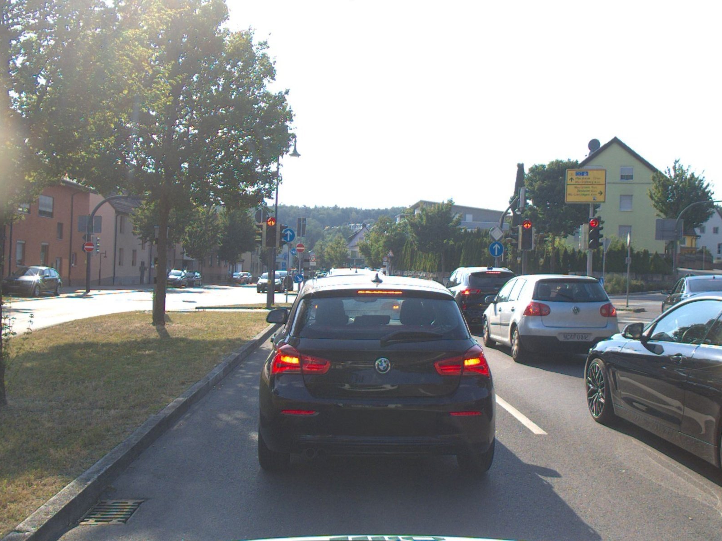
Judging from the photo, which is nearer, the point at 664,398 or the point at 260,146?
the point at 664,398

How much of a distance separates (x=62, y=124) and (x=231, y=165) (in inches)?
443

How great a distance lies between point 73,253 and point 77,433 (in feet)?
167

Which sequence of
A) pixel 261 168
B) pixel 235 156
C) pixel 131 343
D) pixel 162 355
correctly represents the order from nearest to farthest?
1. pixel 162 355
2. pixel 131 343
3. pixel 235 156
4. pixel 261 168

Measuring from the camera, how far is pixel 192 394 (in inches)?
317

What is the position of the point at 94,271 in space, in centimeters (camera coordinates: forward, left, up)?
(6044, 2228, -9)

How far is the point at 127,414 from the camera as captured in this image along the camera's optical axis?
266 inches

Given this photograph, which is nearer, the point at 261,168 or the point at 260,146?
the point at 260,146

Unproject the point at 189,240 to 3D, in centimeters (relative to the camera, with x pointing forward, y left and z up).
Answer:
(7583, 1796, 301)

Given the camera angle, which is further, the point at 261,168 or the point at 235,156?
the point at 261,168

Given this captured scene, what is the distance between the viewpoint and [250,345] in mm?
13332

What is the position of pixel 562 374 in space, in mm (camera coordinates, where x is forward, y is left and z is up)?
(11025, -3035, -1491)

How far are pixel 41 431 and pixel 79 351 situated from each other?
6.45m

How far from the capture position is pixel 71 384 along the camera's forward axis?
8.55 metres

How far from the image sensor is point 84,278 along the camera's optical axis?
55.0 metres

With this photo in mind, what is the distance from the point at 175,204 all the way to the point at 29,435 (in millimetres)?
10158

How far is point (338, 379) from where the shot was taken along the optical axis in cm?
487

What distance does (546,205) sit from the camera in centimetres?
5338

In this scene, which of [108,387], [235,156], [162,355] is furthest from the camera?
[235,156]

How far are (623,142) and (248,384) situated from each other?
66665 millimetres

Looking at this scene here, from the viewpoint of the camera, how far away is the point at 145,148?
53.2ft

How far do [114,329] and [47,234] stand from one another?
1396 inches

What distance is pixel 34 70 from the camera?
6712mm
